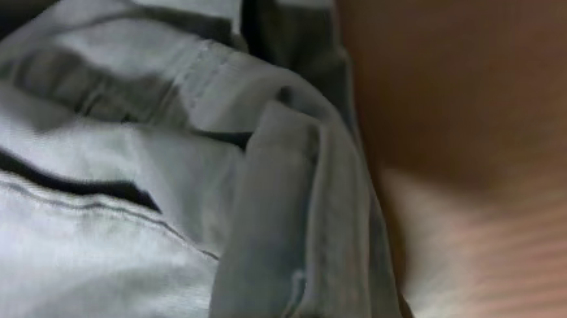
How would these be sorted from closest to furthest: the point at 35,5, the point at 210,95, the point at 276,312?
the point at 276,312 → the point at 210,95 → the point at 35,5

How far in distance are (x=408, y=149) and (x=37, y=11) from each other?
15.9cm

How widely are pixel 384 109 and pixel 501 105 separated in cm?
3.7

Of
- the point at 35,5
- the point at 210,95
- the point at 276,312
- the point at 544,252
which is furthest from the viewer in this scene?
the point at 35,5

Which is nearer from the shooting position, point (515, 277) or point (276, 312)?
point (276, 312)

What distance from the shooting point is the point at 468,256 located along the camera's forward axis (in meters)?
0.14

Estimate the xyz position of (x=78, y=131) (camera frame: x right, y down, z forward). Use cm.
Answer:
(-8.1, -1.1, 17.5)

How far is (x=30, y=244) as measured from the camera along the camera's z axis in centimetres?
19.6

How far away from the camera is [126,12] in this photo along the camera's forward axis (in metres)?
0.17

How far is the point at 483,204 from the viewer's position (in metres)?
0.13

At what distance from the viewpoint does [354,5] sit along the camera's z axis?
5.37 inches

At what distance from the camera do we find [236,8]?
6.12 inches

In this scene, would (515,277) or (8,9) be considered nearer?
(515,277)

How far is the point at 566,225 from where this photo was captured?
12.6cm

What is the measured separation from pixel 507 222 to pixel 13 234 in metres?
0.20

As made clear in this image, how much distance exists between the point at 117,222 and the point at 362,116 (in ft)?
0.37

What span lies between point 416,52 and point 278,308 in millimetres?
93

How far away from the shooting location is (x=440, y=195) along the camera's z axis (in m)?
0.14

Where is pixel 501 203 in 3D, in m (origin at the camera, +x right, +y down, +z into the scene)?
(0.071, 0.014, 0.131)

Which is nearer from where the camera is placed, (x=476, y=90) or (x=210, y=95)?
(x=476, y=90)

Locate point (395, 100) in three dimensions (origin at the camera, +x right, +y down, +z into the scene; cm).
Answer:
(3.7, -1.9, 13.6)

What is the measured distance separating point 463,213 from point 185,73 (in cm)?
11.1

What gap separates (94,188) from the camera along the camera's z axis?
7.27 inches
